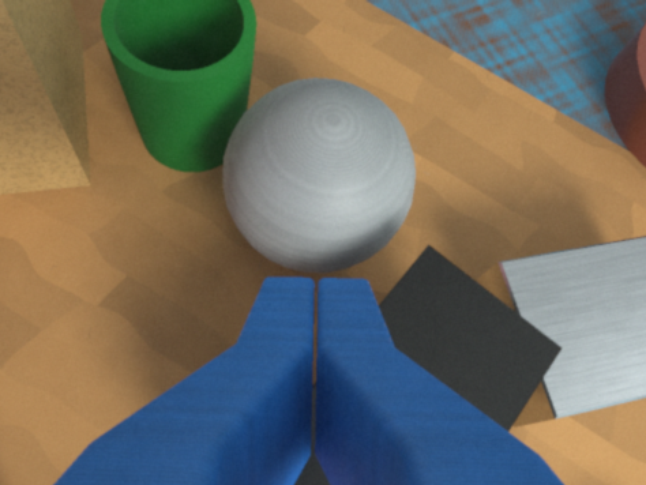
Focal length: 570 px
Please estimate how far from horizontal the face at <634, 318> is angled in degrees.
0
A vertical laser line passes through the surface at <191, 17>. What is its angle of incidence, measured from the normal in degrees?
87
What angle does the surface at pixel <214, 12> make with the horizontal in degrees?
87
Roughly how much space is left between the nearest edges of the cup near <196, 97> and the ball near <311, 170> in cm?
0.6
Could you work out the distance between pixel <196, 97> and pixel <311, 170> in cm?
4.9
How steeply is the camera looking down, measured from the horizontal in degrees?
65
